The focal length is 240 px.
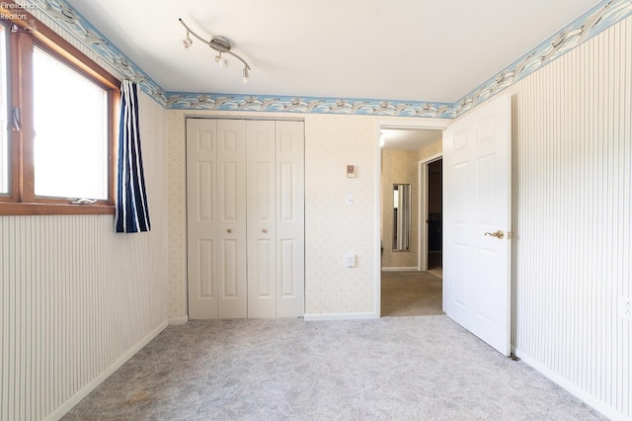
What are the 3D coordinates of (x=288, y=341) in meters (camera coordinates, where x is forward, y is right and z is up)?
(2.16, -0.24, -1.17)

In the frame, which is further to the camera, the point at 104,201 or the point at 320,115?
the point at 320,115

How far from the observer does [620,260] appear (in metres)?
1.32

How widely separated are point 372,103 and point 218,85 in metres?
1.59

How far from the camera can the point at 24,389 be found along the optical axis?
1.18 m

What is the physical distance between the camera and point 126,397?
1516 millimetres

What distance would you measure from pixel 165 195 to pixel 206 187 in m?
0.40

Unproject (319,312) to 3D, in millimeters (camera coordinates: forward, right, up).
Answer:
(2609, 37, -1104)

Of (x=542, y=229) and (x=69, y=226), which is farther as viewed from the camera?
(x=542, y=229)

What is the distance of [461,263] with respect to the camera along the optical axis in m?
2.43

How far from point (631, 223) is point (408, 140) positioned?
10.4ft

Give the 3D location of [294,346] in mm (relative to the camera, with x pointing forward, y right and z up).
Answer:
(2080, -183, -1169)

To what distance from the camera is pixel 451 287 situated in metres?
2.60

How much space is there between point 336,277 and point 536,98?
7.45ft

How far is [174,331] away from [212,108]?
226 cm

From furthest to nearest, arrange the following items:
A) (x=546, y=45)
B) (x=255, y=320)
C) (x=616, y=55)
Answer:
1. (x=255, y=320)
2. (x=546, y=45)
3. (x=616, y=55)

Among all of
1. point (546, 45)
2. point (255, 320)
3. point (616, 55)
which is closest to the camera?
point (616, 55)

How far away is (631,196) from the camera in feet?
4.17

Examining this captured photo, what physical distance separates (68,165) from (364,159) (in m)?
2.39

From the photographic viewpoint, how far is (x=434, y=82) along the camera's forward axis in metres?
2.27

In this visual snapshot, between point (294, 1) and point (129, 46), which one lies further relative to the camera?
point (129, 46)

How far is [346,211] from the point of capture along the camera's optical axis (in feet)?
8.68

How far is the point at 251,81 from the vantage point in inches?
89.2
